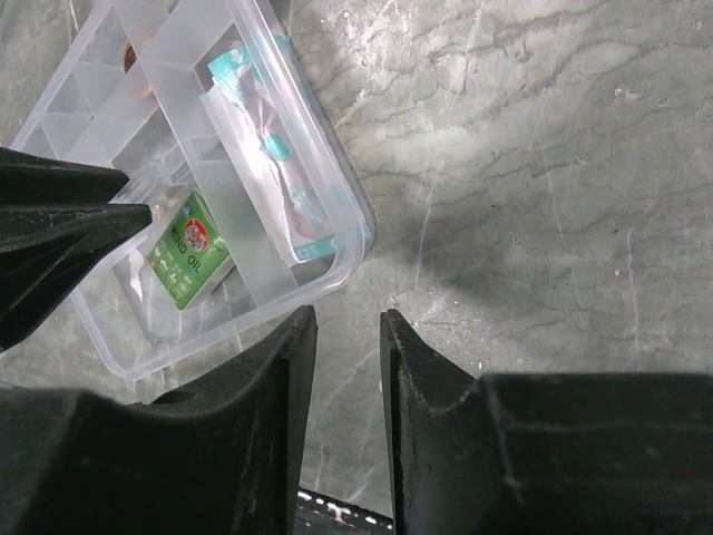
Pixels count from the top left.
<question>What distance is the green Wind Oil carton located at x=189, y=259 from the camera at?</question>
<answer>20.6 centimetres.</answer>
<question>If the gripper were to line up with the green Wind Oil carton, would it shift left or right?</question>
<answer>Left.</answer>
